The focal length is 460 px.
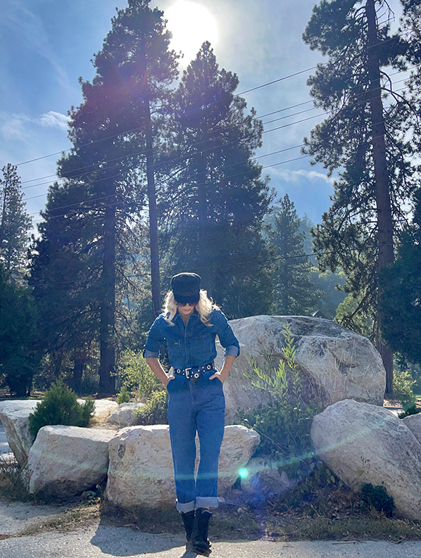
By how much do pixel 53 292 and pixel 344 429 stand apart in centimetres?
2118

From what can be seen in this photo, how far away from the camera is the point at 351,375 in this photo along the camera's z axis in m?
6.23

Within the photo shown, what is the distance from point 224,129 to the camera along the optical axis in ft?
74.0

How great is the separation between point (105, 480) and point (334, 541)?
2.61 metres

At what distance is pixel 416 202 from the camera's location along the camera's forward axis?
617 inches

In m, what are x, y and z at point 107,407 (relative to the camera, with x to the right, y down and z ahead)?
(-2.04, 2.55, 9.24)

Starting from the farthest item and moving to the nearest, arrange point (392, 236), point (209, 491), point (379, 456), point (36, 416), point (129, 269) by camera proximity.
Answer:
point (129, 269) > point (392, 236) > point (36, 416) > point (379, 456) > point (209, 491)

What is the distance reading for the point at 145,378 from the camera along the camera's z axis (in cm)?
810

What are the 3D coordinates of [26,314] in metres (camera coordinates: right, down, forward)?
(-6.94, 1.32, 17.61)

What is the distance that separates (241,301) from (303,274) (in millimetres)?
19814

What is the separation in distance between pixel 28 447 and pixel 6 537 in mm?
2613

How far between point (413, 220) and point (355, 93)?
5562mm

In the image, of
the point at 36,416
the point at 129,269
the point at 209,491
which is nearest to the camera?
the point at 209,491

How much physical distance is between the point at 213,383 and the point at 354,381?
11.5 ft

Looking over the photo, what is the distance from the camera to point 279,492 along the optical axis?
14.6 ft

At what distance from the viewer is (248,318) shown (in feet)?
23.7

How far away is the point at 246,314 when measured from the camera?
828 inches

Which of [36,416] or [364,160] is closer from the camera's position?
[36,416]

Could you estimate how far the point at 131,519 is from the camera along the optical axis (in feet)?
13.3

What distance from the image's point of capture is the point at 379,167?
17.4 meters

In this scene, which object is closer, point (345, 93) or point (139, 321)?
point (345, 93)

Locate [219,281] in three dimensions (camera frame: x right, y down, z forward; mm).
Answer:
(406, 90, 21064)

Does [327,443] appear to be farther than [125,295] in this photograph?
No
